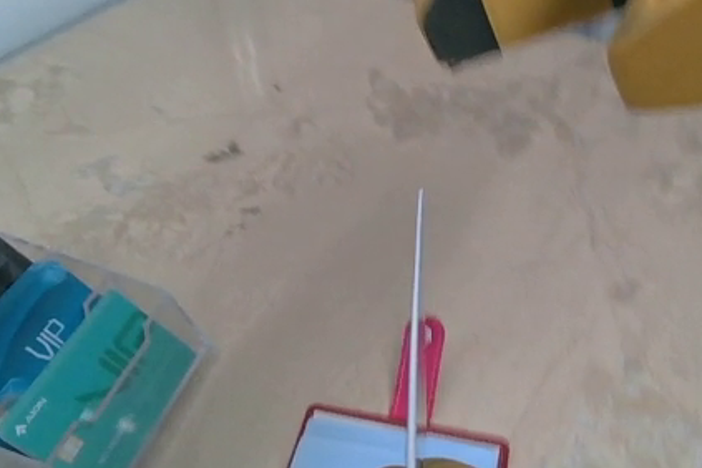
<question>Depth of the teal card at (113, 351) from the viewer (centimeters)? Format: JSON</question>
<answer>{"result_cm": 32}</answer>
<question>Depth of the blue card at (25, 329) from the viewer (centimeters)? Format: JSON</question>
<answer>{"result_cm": 31}</answer>
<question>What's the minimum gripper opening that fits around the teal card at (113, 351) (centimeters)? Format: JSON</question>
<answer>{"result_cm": 6}</answer>
